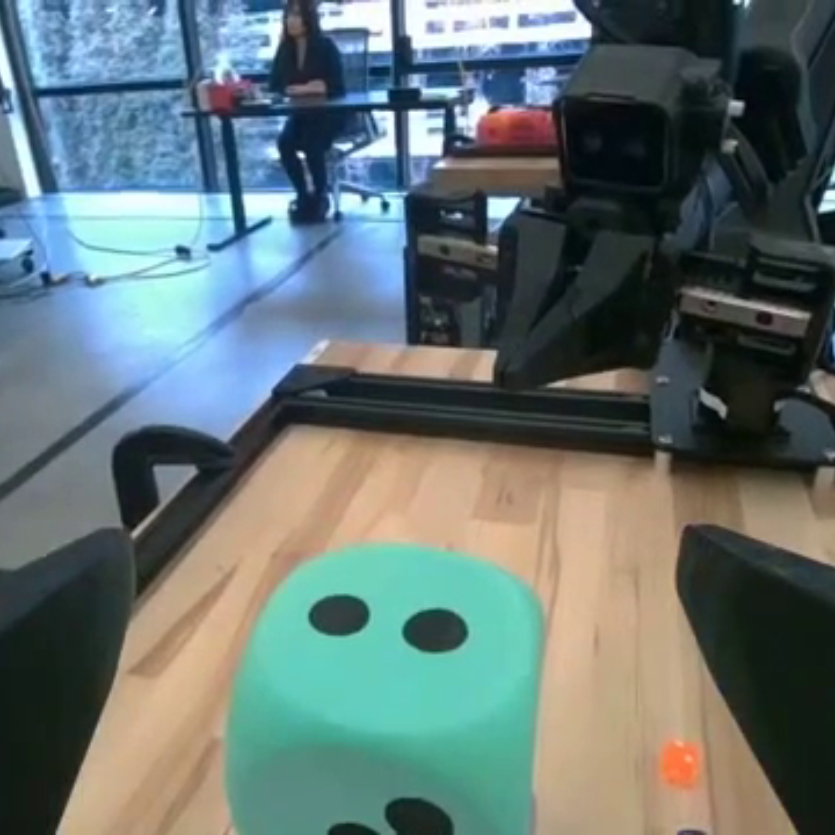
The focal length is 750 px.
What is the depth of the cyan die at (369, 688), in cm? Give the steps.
Real span ~ 7.9 cm
Edge pixels: (233, 688), (539, 688)
Apparent span = 539 - 233 = 306 px
Distance from the camera = focal length * real span / apparent span = 750 * 7.9 / 306 = 19.4 cm
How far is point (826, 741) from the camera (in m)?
0.079
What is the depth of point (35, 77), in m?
5.076
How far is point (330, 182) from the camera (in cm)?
482.5
